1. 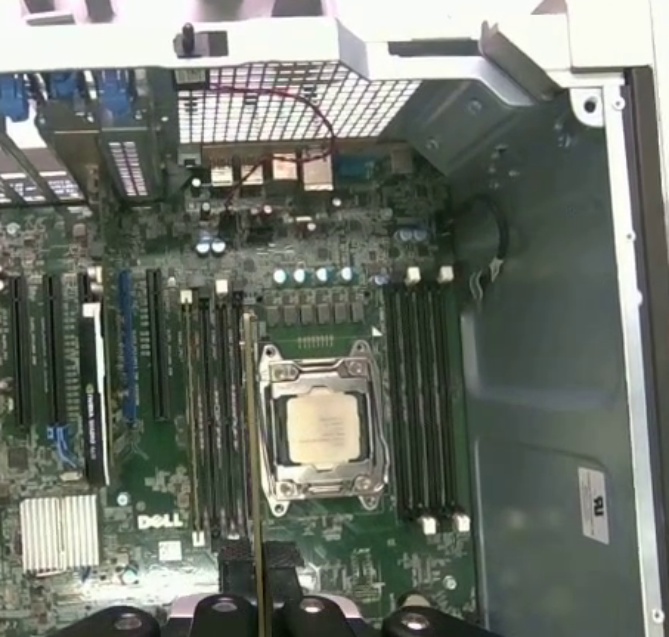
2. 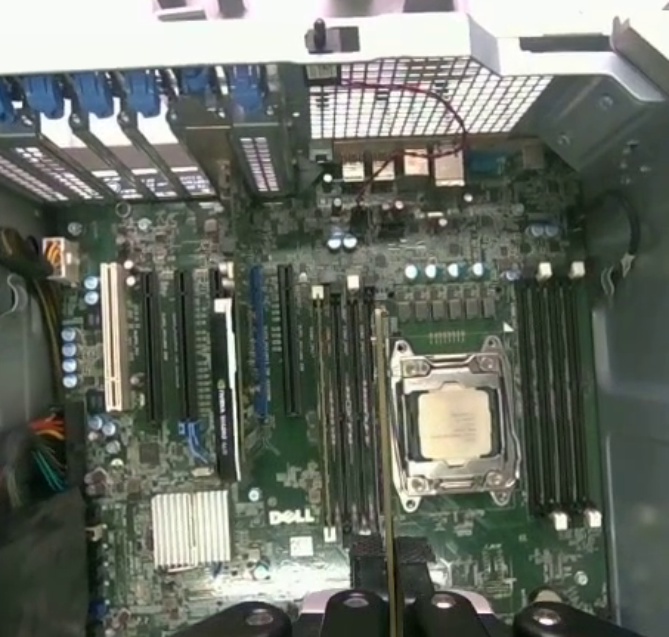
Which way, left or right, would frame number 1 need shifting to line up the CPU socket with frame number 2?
right

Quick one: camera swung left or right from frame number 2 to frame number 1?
right

